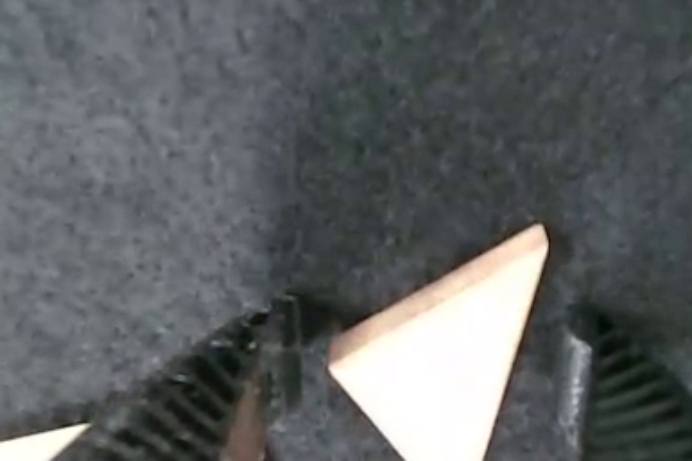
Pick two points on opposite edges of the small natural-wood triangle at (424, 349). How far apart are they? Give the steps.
Real size ≈ 2.4 cm
Opposite edges: (352, 327), (508, 376)
Size in the image = sqrt((508 - 352)^2 + (376 - 327)^2) = 164 px
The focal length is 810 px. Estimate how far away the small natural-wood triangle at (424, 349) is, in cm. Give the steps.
Depth = focal length * real size / size in the image = 810 * 2.4 / 164 = 11.9 cm
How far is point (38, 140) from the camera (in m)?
0.10
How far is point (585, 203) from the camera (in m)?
0.10
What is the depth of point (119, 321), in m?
0.12
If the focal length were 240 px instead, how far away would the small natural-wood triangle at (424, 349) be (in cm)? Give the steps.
Depth = focal length * real size / size in the image = 240 * 2.4 / 164 = 3.5 cm
